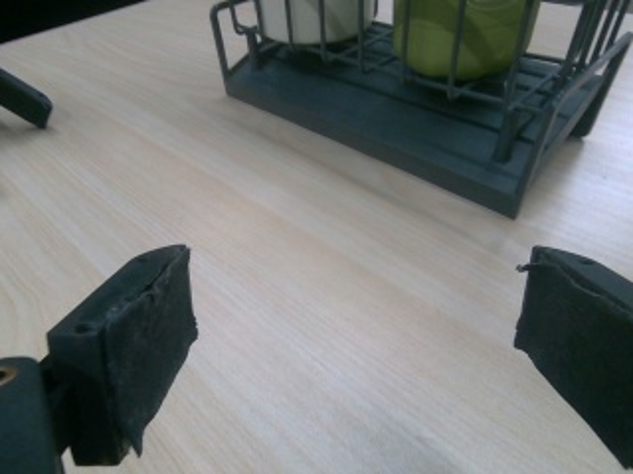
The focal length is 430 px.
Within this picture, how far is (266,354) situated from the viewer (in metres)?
0.165

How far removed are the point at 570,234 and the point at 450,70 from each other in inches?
3.74

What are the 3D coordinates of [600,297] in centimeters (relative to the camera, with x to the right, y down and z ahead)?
(4.9, 1.0, 7.4)

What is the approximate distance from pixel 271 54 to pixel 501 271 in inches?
9.05

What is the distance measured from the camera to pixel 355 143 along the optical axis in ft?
0.841

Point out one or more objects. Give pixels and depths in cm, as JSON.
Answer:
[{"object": "basket", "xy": [452, 149], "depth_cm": 22.5}]

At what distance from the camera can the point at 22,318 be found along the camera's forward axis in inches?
7.29

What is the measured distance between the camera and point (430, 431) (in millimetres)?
140

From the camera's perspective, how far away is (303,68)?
29.8 cm

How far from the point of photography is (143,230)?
22.3 cm

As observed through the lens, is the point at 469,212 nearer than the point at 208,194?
Yes

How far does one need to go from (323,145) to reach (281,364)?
15.1cm

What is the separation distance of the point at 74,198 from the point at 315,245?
0.148 meters

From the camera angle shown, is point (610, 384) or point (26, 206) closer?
point (610, 384)

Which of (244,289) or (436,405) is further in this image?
(244,289)

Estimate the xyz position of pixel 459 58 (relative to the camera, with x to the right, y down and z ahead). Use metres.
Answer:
(0.068, -0.084, 0.202)

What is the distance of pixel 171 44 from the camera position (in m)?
0.420

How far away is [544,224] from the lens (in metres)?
0.205
